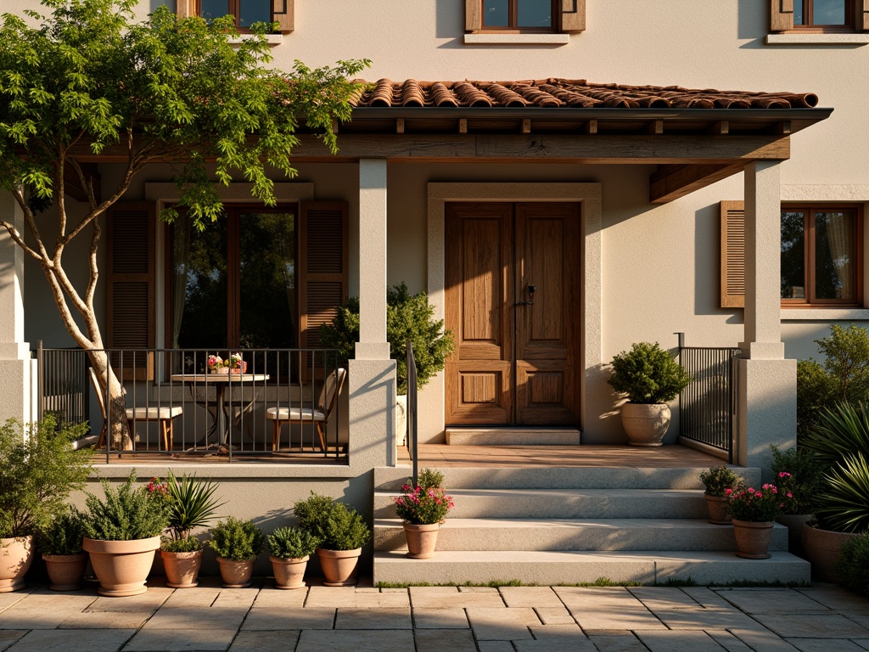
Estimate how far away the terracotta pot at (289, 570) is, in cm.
639.1
